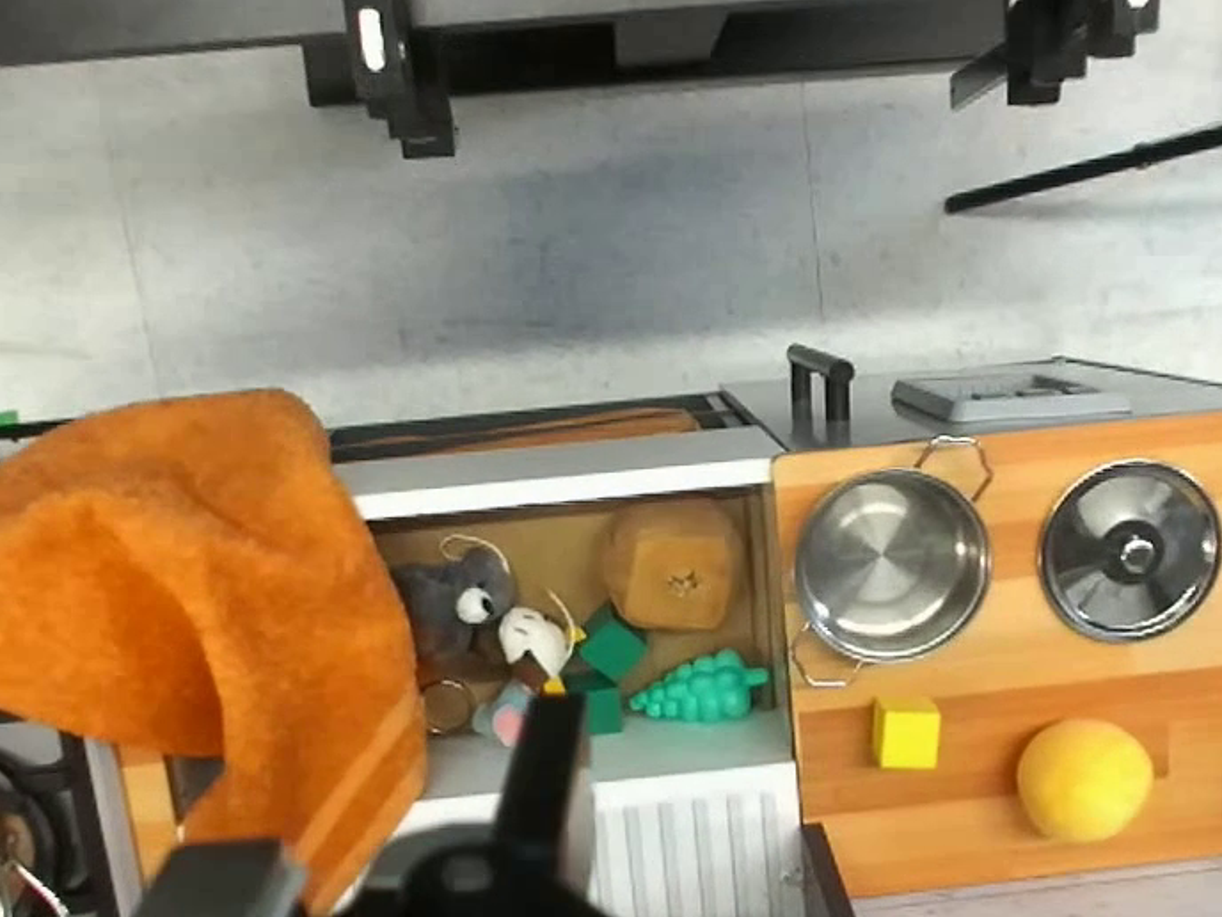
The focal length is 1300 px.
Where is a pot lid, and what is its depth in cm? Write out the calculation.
Position in the image: (1130, 539)
Endpoints: (1039, 551), (1221, 551)
Size in pixels = 1221 - 1039 = 182 px
True size ≈ 9.3 cm
Depth = focal length * true size / size in pixels = 1300 * 9.3 / 182 = 66.4 cm
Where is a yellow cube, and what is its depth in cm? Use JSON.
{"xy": [908, 725], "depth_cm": 66.7}
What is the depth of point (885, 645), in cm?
66.7
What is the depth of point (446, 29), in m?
0.488
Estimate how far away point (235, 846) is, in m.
0.114
